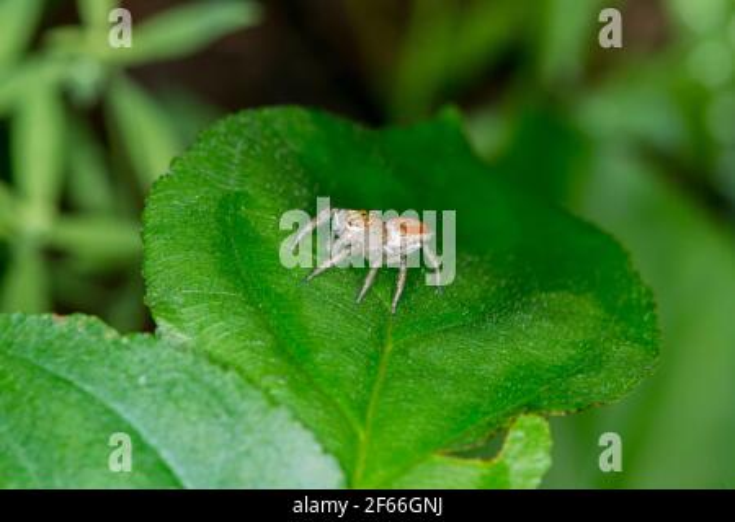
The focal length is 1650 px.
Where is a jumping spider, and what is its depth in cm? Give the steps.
Pixel: (373, 243)
Opposite edges: (299, 230), (438, 260)
Size in the image = √((438 - 299)² + (260 - 230)²) = 142 px
Physical size ≈ 1.1 cm
Depth = focal length · physical size / size in the image = 1650 · 1.1 / 142 = 12.8 cm
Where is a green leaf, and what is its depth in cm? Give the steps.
Pixel: (365, 353)
Opposite edges: (144, 221), (649, 367)
Size in the image = √((649 - 144)² + (367 - 221)²) = 526 px
Physical size ≈ 3.9 cm
Depth = focal length · physical size / size in the image = 1650 · 3.9 / 526 = 12.2 cm
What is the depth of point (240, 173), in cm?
12.9
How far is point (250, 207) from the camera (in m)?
0.126
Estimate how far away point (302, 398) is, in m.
0.113
